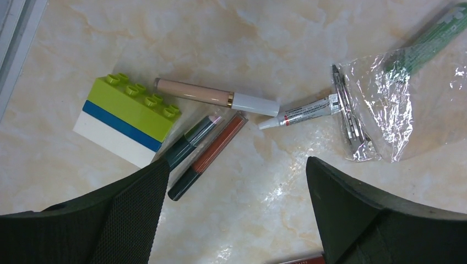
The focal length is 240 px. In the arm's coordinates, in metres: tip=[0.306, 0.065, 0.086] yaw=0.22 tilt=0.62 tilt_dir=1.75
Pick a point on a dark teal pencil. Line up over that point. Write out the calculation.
Dark teal pencil: at (190, 142)
Going straight down, the gripper lands at: (235, 136)
Error right in the image ≈ -0.039 m
Error up in the image ≈ -0.003 m
Image right, in the arm's axes = (cos(yaw), sin(yaw)) = (cos(0.22), sin(0.22)) = (0.976, 0.218)
Image up, in the arm's axes = (-sin(yaw), cos(yaw)) = (-0.218, 0.976)
Move = error right * image right + error up * image up = -0.039 * (0.976, 0.218) + (-0.003) * (-0.218, 0.976) = (-0.037, -0.011) m
New position = tip + move = (0.306, 0.065) + (-0.037, -0.011) = (0.269, 0.054) m
Distance to move = sqrt((-0.037)^2 + (-0.011)^2) = 0.039 m
Already lined up (within 0.02 m)? 0.039 >= 0.02, so no
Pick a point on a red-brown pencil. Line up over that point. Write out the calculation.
Red-brown pencil: at (212, 154)
Going straight down, the gripper lands at: (235, 136)
Error right in the image ≈ -0.021 m
Error up in the image ≈ -0.016 m
Image right, in the arm's axes = (cos(yaw), sin(yaw)) = (cos(0.22), sin(0.22)) = (0.976, 0.218)
Image up, in the arm's axes = (-sin(yaw), cos(yaw)) = (-0.218, 0.976)
Move = error right * image right + error up * image up = -0.021 * (0.976, 0.218) + (-0.016) * (-0.218, 0.976) = (-0.017, -0.020) m
New position = tip + move = (0.306, 0.065) + (-0.017, -0.020) = (0.289, 0.045) m
Distance to move = sqrt((-0.017)^2 + (-0.020)^2) = 0.026 m
Already lined up (within 0.02 m)? 0.026 >= 0.02, so no
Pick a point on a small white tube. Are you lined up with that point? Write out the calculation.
Small white tube: at (300, 113)
Going straight down, the gripper lands at: (235, 136)
Error right in the image ≈ 0.055 m
Error up in the image ≈ 0.022 m
Image right, in the arm's axes = (cos(yaw), sin(yaw)) = (cos(0.22), sin(0.22)) = (0.976, 0.218)
Image up, in the arm's axes = (-sin(yaw), cos(yaw)) = (-0.218, 0.976)
Move = error right * image right + error up * image up = 0.055 * (0.976, 0.218) + 0.022 * (-0.218, 0.976) = (0.049, 0.033) m
New position = tip + move = (0.306, 0.065) + (0.049, 0.033) = (0.355, 0.098) m
Distance to move = sqrt(0.049^2 + 0.033^2) = 0.059 m
Lined up (within 0.02 m)? 0.059 >= 0.02, so no
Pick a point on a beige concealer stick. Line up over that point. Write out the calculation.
Beige concealer stick: at (215, 97)
Going straight down, the gripper lands at: (235, 136)
Error right in the image ≈ -0.017 m
Error up in the image ≈ 0.035 m
Image right, in the arm's axes = (cos(yaw), sin(yaw)) = (cos(0.22), sin(0.22)) = (0.976, 0.218)
Image up, in the arm's axes = (-sin(yaw), cos(yaw)) = (-0.218, 0.976)
Move = error right * image right + error up * image up = -0.017 * (0.976, 0.218) + 0.035 * (-0.218, 0.976) = (-0.024, 0.030) m
New position = tip + move = (0.306, 0.065) + (-0.024, 0.030) = (0.282, 0.095) m
Distance to move = sqrt((-0.024)^2 + 0.030^2) = 0.038 m
Already lined up (within 0.02 m)? 0.038 >= 0.02, so no
